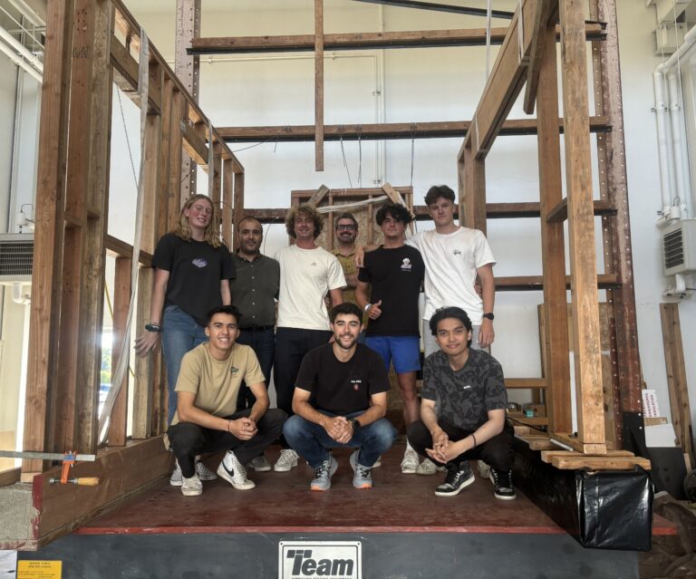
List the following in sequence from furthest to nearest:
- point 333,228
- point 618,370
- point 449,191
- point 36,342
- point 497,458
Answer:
point 333,228, point 618,370, point 449,191, point 497,458, point 36,342

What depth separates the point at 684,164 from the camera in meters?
6.61

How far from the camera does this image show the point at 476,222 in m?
4.39

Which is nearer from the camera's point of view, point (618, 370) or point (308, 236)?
point (308, 236)

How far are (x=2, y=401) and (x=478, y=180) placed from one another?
647cm

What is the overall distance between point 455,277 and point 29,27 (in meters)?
6.52

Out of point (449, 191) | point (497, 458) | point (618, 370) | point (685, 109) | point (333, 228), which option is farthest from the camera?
point (685, 109)

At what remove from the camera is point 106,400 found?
2586mm

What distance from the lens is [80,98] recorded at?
251 centimetres

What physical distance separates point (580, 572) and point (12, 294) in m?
6.95

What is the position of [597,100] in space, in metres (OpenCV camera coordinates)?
(2.05, -1.56, 4.75)

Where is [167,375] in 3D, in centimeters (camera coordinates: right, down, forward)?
(-104, 50, 332)

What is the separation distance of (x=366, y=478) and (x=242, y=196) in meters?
3.15

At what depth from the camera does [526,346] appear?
6539 millimetres

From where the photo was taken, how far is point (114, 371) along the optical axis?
273 centimetres

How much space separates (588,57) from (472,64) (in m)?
1.34

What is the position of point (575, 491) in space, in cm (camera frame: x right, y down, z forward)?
(83, 74, 212)

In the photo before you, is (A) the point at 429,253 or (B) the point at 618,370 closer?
(A) the point at 429,253

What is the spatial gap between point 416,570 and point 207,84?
6.42 meters

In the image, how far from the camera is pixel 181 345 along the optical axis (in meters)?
3.07

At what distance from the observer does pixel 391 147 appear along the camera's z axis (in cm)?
681

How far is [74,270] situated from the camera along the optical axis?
96.3 inches

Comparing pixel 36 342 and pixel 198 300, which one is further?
pixel 198 300
